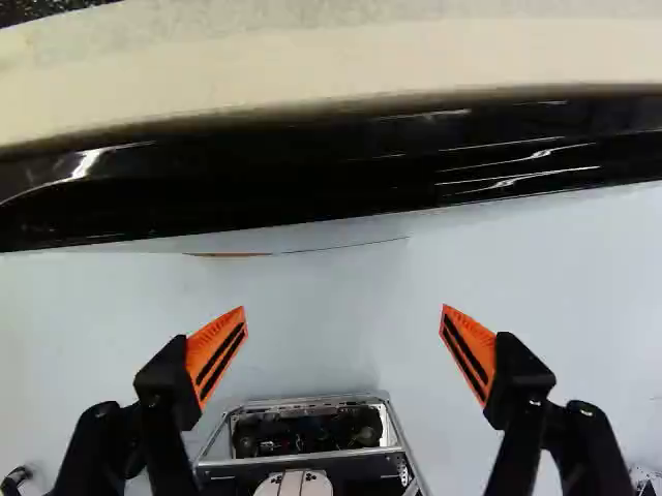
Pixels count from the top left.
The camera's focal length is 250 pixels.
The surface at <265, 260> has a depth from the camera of 0.889 metres.
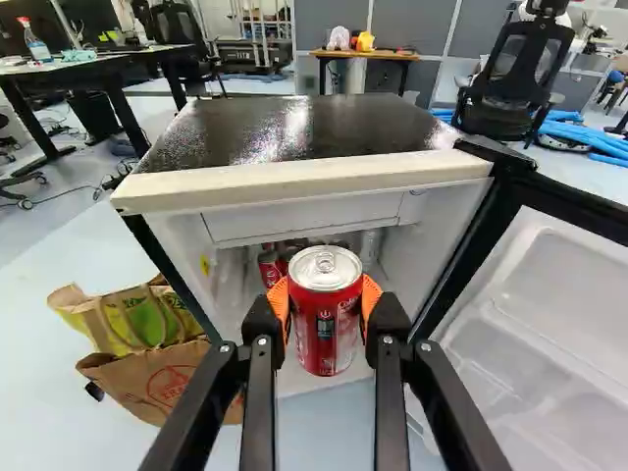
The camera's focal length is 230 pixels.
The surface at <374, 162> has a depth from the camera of 0.285 metres.
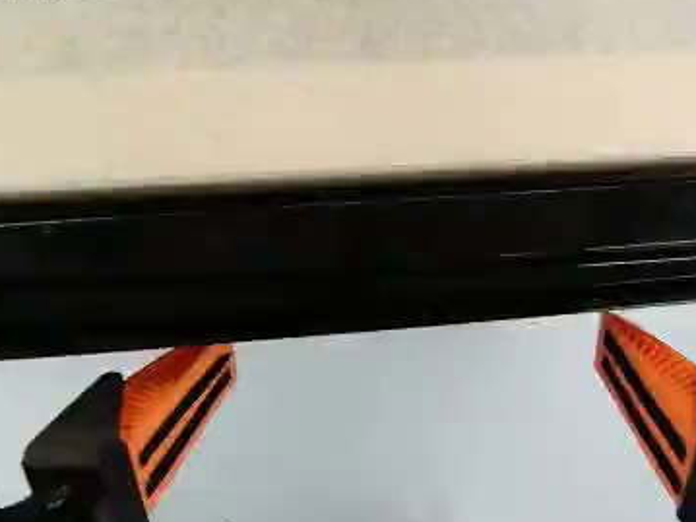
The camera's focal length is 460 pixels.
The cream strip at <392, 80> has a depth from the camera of 0.116 metres.
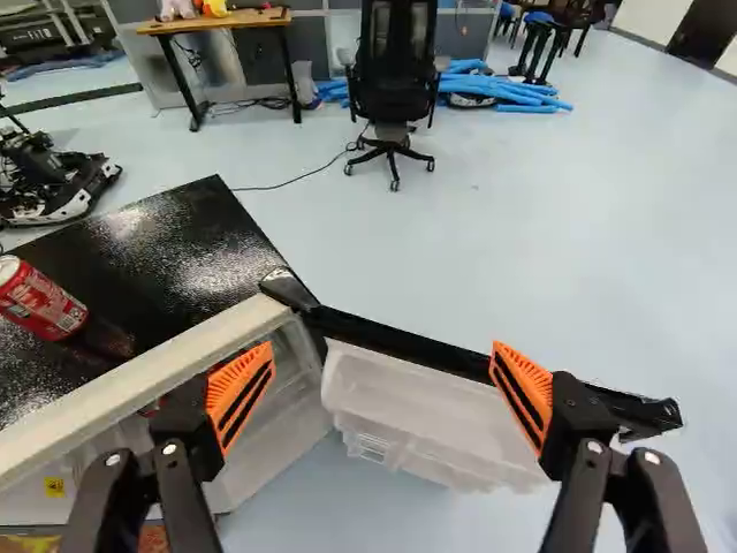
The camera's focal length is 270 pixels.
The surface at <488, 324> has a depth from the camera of 1.288 metres.
